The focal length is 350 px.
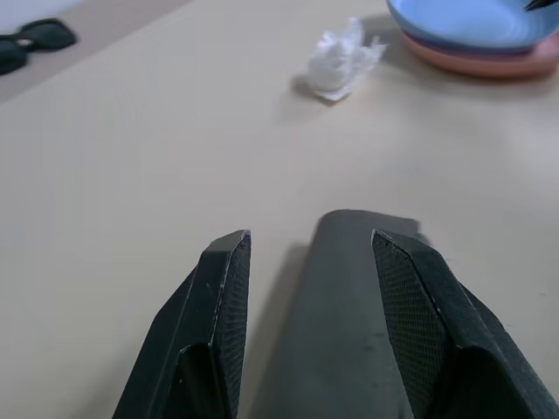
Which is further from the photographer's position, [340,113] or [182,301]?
[340,113]

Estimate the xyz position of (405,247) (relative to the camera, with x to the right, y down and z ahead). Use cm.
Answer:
(3.0, 0.9, 8.2)

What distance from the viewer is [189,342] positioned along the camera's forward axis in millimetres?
60

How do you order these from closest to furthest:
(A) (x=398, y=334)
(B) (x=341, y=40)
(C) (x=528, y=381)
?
(C) (x=528, y=381)
(A) (x=398, y=334)
(B) (x=341, y=40)

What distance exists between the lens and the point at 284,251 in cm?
19.5

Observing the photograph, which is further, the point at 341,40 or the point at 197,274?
the point at 341,40

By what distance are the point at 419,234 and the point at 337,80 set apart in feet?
0.58

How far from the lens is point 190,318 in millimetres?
64

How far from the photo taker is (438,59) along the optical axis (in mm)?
336

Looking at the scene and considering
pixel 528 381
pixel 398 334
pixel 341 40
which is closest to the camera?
pixel 528 381

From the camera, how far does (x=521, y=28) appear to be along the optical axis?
1.220ft

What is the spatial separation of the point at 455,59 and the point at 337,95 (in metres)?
0.12

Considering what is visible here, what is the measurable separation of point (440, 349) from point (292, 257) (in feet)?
0.43

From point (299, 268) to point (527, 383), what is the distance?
132mm

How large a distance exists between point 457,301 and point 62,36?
1.815 ft

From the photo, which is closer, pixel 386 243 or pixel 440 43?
pixel 386 243

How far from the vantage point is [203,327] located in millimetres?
62

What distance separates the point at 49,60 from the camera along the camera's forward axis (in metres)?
0.42

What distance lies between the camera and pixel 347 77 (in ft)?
1.01

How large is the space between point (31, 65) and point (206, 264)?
1.580 ft

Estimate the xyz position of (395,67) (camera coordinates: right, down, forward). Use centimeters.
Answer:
(11.9, -14.8, 35.4)

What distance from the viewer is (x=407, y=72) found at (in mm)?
347

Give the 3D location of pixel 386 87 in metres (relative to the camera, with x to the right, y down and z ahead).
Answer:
(0.102, -0.118, 0.329)
